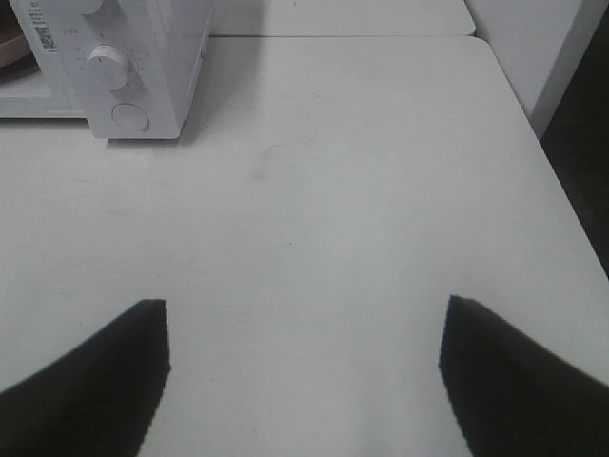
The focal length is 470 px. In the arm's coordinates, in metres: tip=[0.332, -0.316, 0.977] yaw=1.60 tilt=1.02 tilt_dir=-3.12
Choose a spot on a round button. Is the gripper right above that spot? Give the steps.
Round button: at (129, 116)
Going straight down, the gripper lands: below the image
Offset right in the image ~ -0.171 m
Offset up in the image ~ 0.332 m
Image right, in the arm's axes = (cos(yaw), sin(yaw)) = (cos(1.60), sin(1.60)) = (-0.029, 1.000)
Image up, in the arm's axes = (-sin(yaw), cos(yaw)) = (-1.000, -0.029)
Move = offset right * image right + offset up * image up = -0.171 * (-0.029, 1.000) + 0.332 * (-1.000, -0.029) = (-0.327, -0.181) m
Goal = tip + move = (0.332, -0.316) + (-0.327, -0.181) = (0.005, -0.497) m
Distance to move = sqrt((-0.327)**2 + (-0.181)**2) = 0.374 m
Lined up (within 0.02 m)? 0.374 >= 0.02, so no
